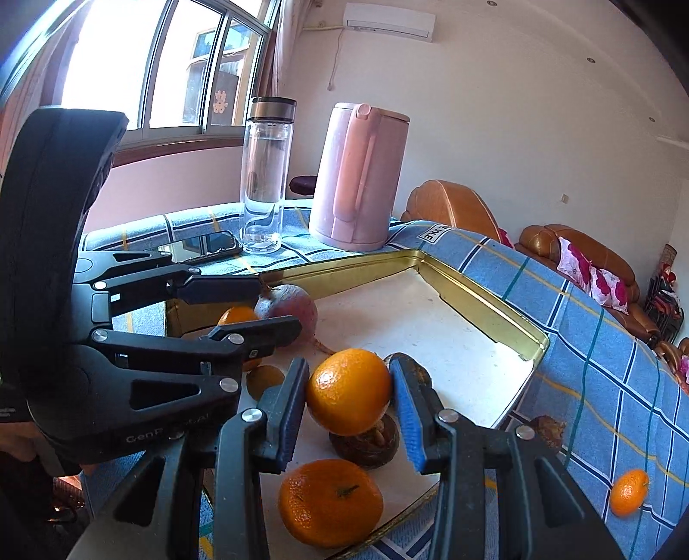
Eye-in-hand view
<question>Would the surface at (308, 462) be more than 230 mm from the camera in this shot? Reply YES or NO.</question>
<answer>NO.</answer>
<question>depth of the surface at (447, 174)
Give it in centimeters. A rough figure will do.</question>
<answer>Around 210 cm.</answer>
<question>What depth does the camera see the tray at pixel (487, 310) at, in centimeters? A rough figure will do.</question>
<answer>Around 26 cm.</answer>
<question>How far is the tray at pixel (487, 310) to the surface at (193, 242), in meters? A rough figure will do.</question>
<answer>Approximately 0.39 m.</answer>
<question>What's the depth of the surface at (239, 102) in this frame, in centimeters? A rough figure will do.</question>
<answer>Looks like 159 cm.</answer>
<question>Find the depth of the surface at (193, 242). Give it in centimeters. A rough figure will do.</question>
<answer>33 cm from the camera.</answer>
